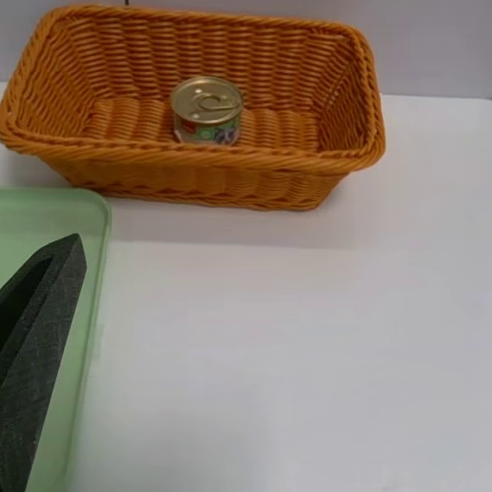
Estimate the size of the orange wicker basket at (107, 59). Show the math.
Real size ≈ 29.5 cm
Edges: (4, 95), (381, 121)
Size in the image = √((381 − 4)² + (121 − 95)²) = 378 px
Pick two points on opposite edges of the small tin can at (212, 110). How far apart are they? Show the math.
Real size ≈ 6.0 cm
Edges: (173, 110), (241, 110)
Size in the image = 241 − 173 = 68 px
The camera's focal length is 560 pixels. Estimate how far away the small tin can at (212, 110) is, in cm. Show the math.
Depth = focal length × real size ÷ size in the image = 560 × 6.0 ÷ 68 = 49.4 cm
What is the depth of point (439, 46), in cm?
56.6
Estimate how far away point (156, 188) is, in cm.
47.4
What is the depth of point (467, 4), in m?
0.53
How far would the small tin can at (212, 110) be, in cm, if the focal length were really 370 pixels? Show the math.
Depth = focal length × real size ÷ size in the image = 370 × 6.0 ÷ 68 = 32.6 cm
